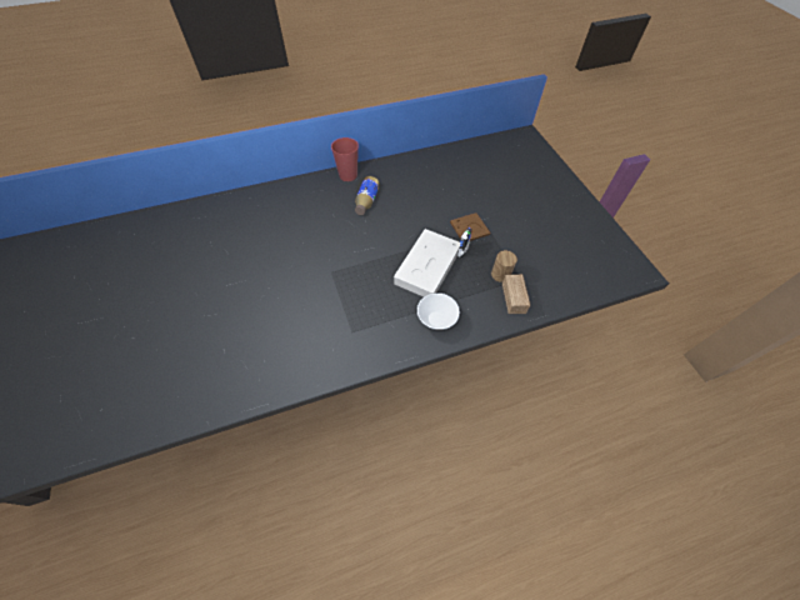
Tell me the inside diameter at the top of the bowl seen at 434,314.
10.0 centimeters.

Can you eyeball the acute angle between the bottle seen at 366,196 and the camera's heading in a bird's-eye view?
13 degrees.

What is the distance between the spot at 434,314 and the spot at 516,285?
22.7 centimeters.

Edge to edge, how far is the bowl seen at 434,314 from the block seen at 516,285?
13.8 centimeters.

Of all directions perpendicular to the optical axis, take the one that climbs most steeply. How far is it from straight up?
57 degrees.

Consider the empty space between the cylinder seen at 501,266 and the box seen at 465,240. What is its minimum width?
9.3 centimeters.

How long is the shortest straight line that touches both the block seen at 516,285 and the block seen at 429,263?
14.7 centimeters.

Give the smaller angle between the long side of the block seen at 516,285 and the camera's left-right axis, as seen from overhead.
88 degrees.

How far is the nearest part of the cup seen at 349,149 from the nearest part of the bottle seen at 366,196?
4.9 centimeters.

